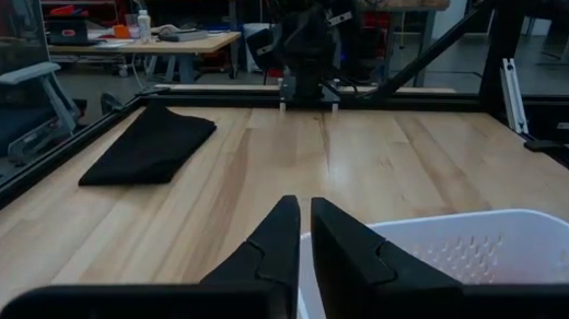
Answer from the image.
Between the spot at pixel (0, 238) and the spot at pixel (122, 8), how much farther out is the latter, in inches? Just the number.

163

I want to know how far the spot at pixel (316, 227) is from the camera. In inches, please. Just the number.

4

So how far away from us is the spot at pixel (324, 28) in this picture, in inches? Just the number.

20

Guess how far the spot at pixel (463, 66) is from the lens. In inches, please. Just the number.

138

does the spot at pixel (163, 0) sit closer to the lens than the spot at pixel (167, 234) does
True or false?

false

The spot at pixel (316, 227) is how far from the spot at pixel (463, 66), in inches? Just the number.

155

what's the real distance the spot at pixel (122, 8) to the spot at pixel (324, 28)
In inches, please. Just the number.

192

